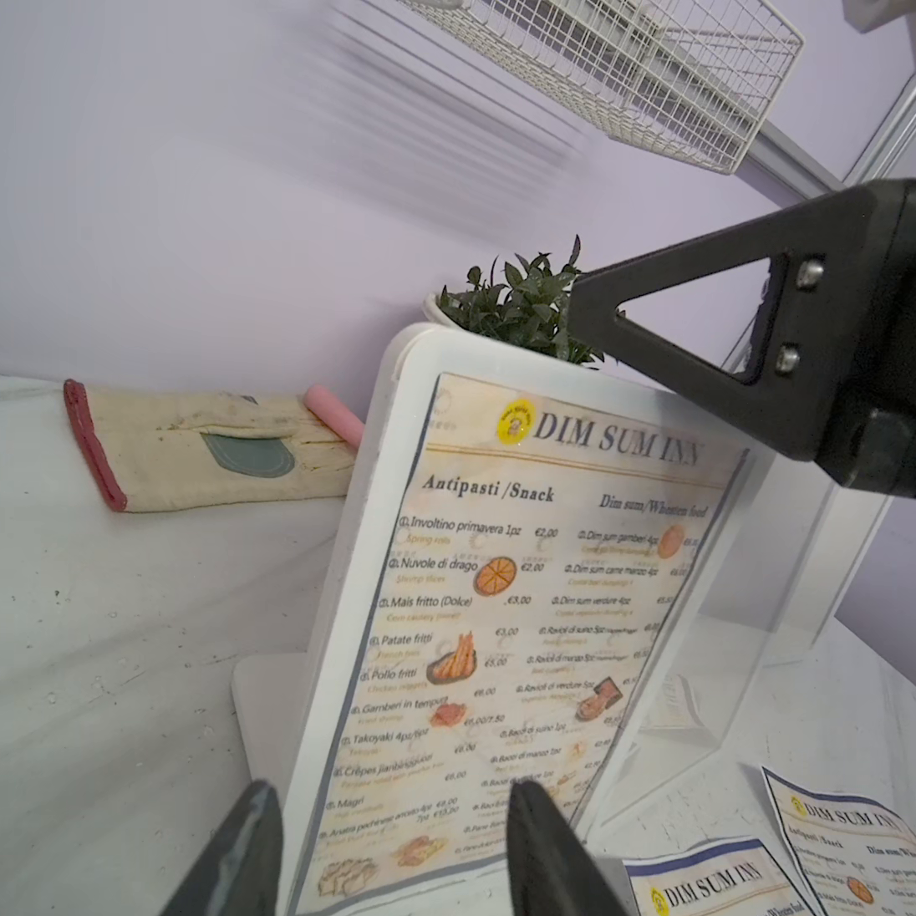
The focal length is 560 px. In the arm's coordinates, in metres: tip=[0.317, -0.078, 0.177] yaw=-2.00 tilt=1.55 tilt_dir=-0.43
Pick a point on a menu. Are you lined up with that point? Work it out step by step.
Menu: pixel (562, 506)
Going straight down, the gripper lands: below the image
Gap right in the image ≈ 0.046 m
Gap up in the image ≈ 0.095 m
Image right, in the arm's axes = (cos(yaw), sin(yaw)) = (cos(-2.00), sin(-2.00)) = (-0.416, -0.909)
Image up, in the arm's axes = (-sin(yaw), cos(yaw)) = (0.909, -0.416)
Move = gap right × image right + gap up × image up = 0.046 × (-0.416, -0.909) + 0.095 × (0.909, -0.416) = (0.067, -0.081) m
Goal = tip + move = (0.317, -0.078) + (0.067, -0.081) = (0.384, -0.159) m
Length of the move = √(0.067² + (-0.081)²) = 0.105 m
Lined up (within 0.02 m)? 0.105 ≥ 0.02, so no
